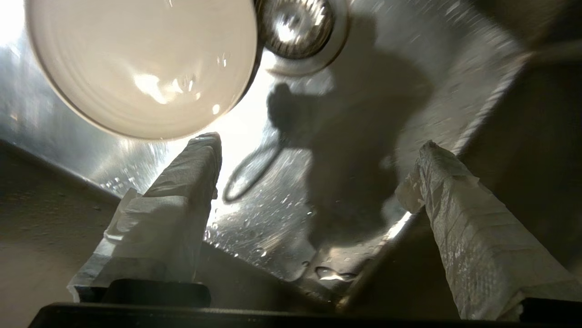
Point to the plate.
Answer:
(141, 63)

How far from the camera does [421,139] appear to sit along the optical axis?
36.3 centimetres

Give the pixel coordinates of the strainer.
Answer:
(298, 27)

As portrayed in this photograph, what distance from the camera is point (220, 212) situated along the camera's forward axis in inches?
14.62
